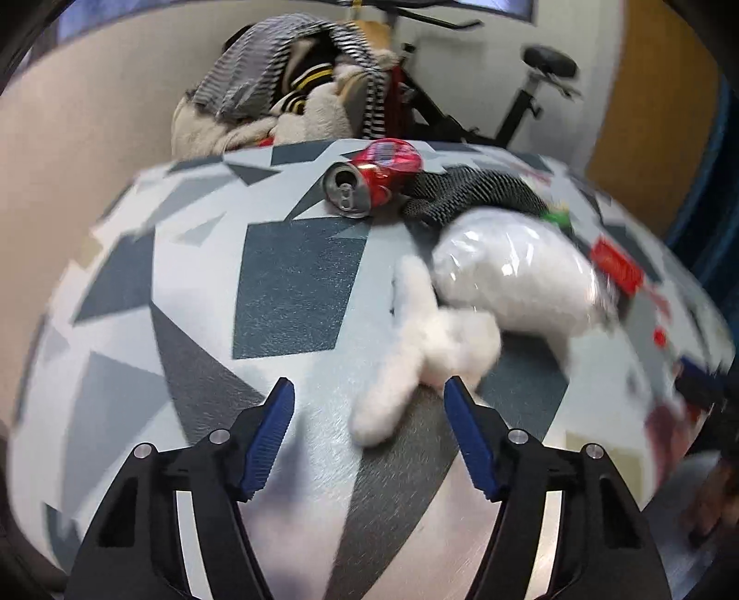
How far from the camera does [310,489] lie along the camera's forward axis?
0.365ft

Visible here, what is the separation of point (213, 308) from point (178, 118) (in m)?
0.789

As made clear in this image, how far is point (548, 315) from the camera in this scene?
13.1 centimetres

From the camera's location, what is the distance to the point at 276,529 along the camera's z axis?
0.096m

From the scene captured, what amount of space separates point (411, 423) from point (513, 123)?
1.036 m

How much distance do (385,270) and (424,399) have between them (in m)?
0.101

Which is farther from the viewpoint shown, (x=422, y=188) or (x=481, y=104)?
(x=481, y=104)

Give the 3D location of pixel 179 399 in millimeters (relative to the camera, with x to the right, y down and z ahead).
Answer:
(-109, 54, 133)

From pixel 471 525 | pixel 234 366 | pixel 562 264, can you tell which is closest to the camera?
pixel 471 525

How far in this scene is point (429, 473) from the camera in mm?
118

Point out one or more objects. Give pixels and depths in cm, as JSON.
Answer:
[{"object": "fluffy white cotton wad", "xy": [411, 369], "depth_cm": 11.8}, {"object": "patterned table", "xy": [286, 286], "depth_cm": 19.4}, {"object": "crushed red can", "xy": [383, 177], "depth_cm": 21.6}]

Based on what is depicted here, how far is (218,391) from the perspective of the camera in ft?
0.458

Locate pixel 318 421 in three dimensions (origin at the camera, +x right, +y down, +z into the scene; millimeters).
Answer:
(-25, 58, 134)

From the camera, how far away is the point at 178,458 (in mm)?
65

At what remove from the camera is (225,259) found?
21.2cm

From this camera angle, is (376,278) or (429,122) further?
(429,122)

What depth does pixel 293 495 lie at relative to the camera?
10.8 centimetres
